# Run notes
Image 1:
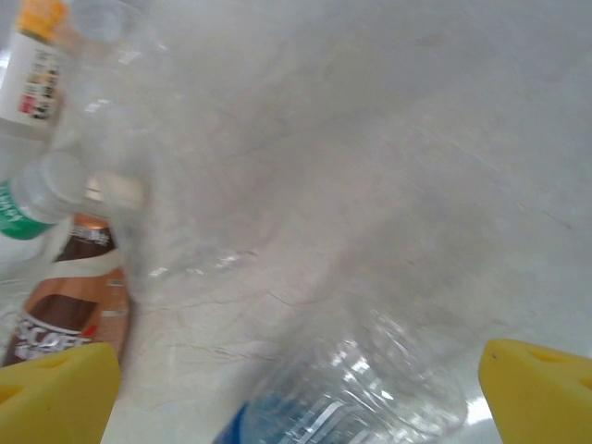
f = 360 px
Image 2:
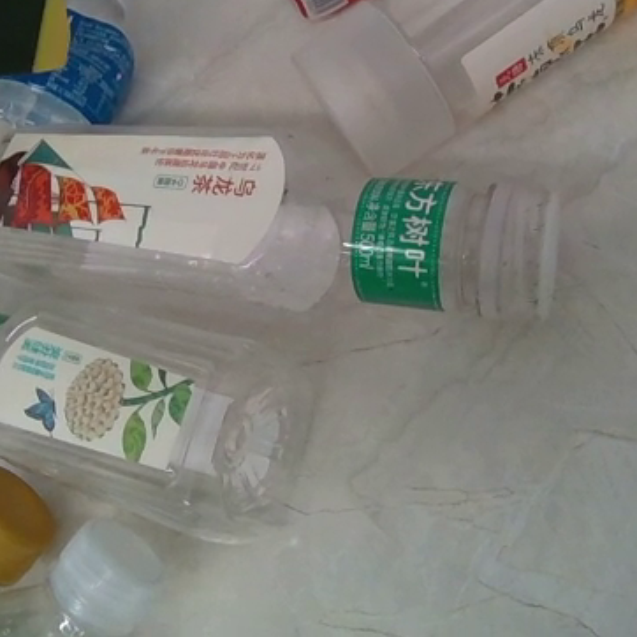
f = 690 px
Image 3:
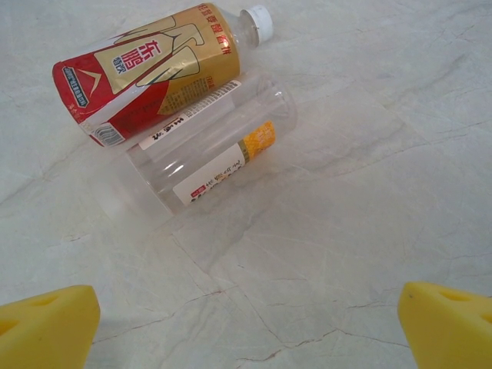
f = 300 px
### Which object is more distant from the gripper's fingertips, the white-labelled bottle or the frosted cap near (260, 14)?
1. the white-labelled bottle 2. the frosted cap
2.

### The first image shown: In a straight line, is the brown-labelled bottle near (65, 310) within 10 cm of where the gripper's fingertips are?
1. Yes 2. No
2.

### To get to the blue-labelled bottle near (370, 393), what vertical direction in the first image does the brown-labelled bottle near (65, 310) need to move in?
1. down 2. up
1.

